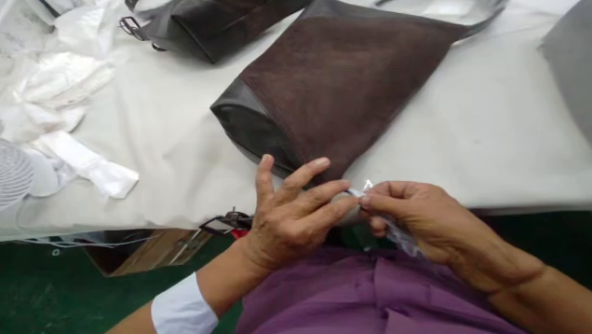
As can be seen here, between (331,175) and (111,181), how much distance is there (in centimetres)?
38.2

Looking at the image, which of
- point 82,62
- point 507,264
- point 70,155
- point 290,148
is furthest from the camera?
point 82,62

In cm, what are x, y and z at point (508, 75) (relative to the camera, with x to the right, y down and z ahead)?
(25.0, -14.8, 38.3)

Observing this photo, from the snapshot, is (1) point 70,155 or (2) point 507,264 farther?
(1) point 70,155

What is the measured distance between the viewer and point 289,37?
35.4 cm

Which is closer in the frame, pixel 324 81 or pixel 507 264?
pixel 507 264

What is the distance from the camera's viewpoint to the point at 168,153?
0.472 meters

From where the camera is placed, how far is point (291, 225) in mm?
265

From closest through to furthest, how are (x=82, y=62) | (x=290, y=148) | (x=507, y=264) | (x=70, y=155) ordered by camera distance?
(x=507, y=264)
(x=290, y=148)
(x=70, y=155)
(x=82, y=62)

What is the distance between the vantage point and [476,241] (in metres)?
0.262

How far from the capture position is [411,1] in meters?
0.473

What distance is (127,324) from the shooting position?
264mm

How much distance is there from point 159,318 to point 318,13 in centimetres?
48.2

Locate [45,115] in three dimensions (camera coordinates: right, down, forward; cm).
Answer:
(-53.4, -14.5, 53.6)

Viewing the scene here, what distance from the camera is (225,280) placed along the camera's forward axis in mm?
283

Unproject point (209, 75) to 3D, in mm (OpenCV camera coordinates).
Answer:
(-168, -231, 522)

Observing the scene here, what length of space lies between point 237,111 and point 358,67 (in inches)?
5.94

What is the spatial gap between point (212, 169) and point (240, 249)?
0.185m

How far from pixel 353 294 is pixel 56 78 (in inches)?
30.78

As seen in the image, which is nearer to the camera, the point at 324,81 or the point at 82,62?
the point at 324,81

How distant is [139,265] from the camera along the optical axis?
92.7cm

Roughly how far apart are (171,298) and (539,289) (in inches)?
11.76

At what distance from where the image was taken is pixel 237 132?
0.341 meters
